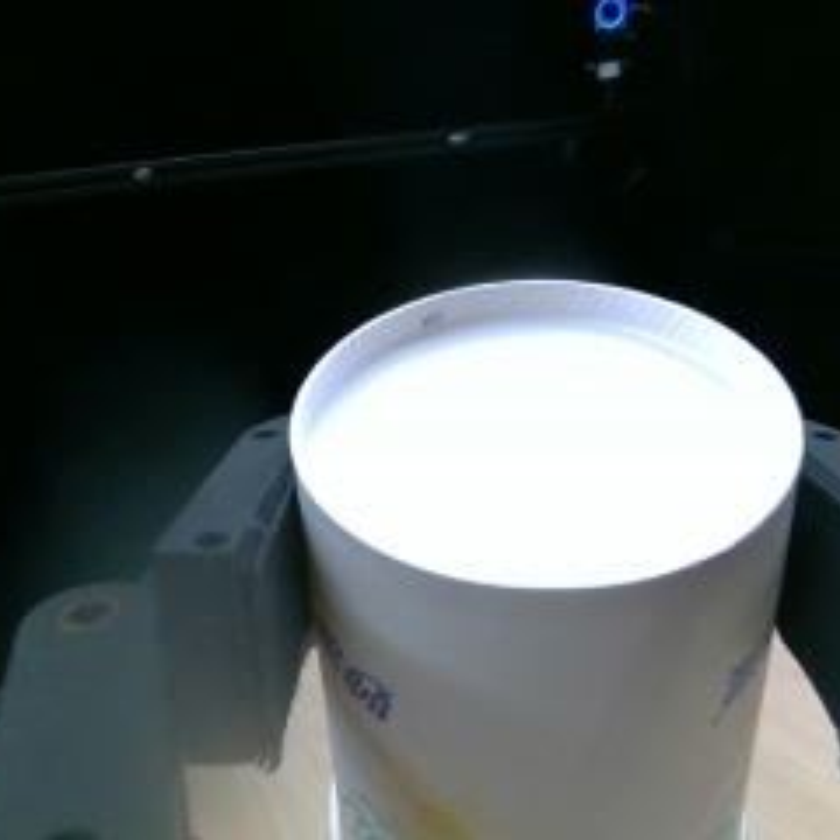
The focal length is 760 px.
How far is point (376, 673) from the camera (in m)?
0.077
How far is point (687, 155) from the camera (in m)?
1.330
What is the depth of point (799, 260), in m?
1.291
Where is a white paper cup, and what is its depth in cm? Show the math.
Pixel: (547, 428)
Opposite edges: (313, 560), (782, 560)
Apparent span = 782 - 313 = 469 px
Physical span ≈ 4.7 cm
Distance = focal length * physical span / apparent span = 760 * 4.7 / 469 = 7.6 cm
